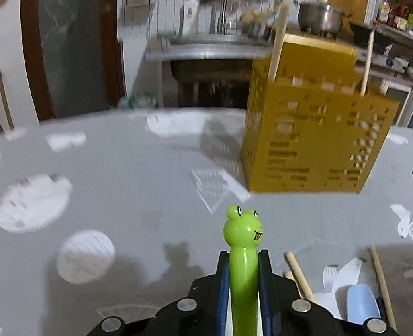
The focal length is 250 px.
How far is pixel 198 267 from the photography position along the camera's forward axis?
193mm

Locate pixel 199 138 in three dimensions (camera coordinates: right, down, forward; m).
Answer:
(-0.010, -0.041, 0.342)

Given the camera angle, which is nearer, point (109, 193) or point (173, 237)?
point (173, 237)

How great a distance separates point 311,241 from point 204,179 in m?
0.13

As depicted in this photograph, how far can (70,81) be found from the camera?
4.329 feet

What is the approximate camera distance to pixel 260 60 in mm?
247

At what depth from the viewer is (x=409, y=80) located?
1079 millimetres

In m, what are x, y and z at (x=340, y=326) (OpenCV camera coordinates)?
(0.040, 0.048, 0.055)

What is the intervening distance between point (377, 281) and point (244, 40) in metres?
1.23

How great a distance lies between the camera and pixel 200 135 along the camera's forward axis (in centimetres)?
34.8

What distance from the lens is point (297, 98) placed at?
0.20 meters

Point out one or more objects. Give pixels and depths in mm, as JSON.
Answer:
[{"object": "grey cloth", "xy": [123, 183], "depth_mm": 272}, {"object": "pale blue spoon", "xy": [362, 303], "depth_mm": 147}, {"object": "green frog-handled fork", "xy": [243, 247], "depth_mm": 103}, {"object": "yellow slotted utensil holder", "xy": [315, 136], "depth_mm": 222}]

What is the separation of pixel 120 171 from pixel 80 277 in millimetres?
140

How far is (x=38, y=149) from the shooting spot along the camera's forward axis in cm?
33.0

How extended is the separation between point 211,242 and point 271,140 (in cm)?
11.1

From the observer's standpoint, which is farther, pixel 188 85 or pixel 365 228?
pixel 188 85

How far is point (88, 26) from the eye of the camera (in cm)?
114.1

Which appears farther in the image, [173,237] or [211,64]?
[211,64]
